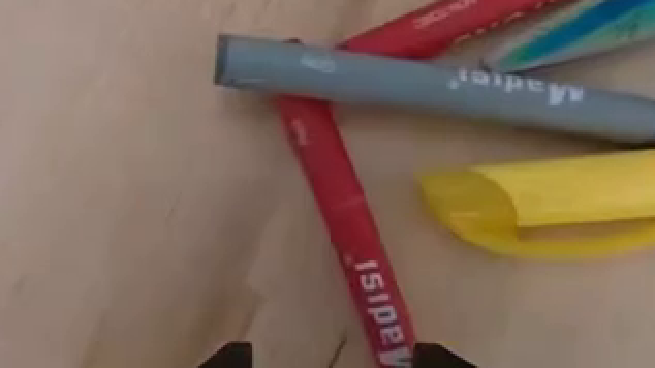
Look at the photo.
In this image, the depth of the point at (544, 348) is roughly 11.7 cm.
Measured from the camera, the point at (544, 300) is 11.8 cm away.
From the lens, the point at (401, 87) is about 10.8 cm away.
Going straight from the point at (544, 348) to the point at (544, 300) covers 0.8 cm.
